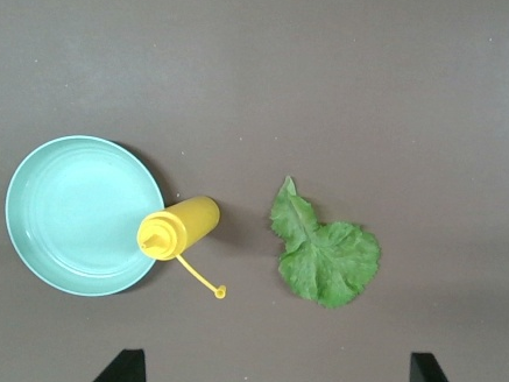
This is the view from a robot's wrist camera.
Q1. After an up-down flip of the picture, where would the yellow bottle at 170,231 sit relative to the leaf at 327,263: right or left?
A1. left

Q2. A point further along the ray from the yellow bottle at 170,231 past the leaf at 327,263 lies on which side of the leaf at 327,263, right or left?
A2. right

